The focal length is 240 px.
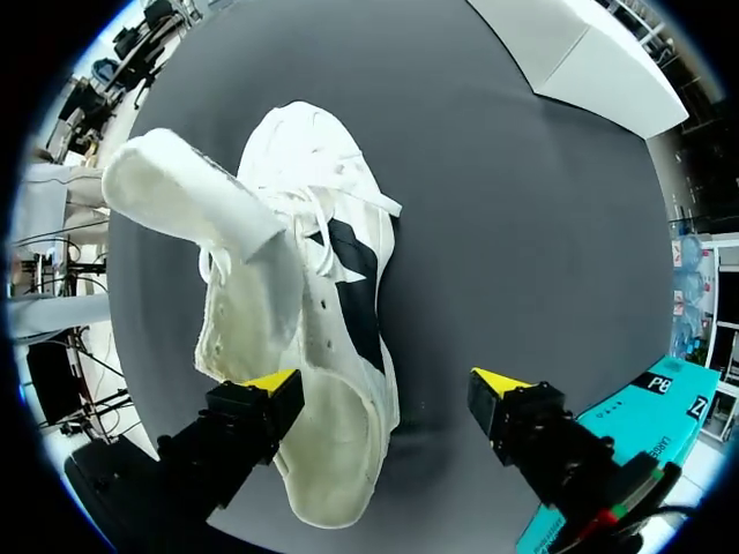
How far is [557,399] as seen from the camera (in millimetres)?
65

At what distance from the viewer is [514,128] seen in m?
0.186

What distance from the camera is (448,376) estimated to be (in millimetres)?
193

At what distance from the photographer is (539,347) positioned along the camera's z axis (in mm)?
192

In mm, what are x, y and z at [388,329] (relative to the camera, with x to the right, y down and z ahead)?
(1, 36, 192)

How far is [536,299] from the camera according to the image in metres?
0.191

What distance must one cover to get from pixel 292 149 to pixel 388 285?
14.5 cm

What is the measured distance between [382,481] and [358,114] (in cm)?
37.3

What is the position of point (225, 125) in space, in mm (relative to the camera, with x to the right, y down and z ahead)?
(-185, -182, 187)

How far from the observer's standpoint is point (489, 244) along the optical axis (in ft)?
0.622

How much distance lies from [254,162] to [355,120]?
101 millimetres

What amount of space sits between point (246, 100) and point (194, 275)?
8.18 inches

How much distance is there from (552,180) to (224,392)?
0.294 metres

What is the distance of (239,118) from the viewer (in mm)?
187

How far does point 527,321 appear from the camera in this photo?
0.191 meters

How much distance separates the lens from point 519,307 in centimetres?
19.1

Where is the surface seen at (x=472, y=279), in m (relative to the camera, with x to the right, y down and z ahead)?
(0.070, -0.003, 0.191)

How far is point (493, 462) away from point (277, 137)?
1.314ft
